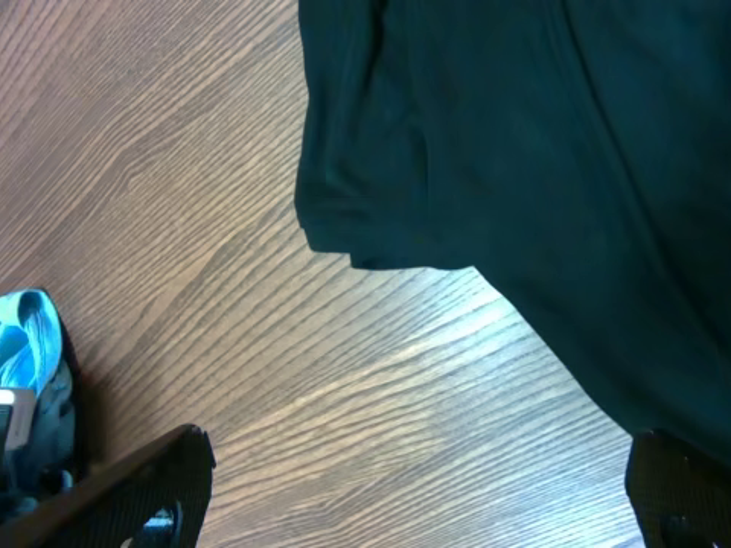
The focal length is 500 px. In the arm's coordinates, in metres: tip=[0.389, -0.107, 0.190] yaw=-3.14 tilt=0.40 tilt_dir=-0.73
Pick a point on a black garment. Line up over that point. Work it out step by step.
Black garment: pixel (638, 152)
Where the gripper would land: (522, 284)
Offset right in the image ≈ 0.054 m
Offset up in the image ≈ 0.070 m
Image right, in the arm's axes = (cos(yaw), sin(yaw)) = (cos(-3.14), sin(-3.14)) = (-1.000, -0.002)
Image up, in the arm's axes = (-sin(yaw), cos(yaw)) = (0.002, -1.000)
Move = offset right · image right + offset up · image up = 0.054 · (-1.000, -0.002) + 0.070 · (0.002, -1.000) = (-0.054, -0.070) m
Target = tip + move = (0.389, -0.107) + (-0.054, -0.070) = (0.335, -0.177) m
Length of the move = √((-0.054)² + (-0.070)²) = 0.088 m
Lined up already (within 0.02 m)? 0.088 ≥ 0.02, so no
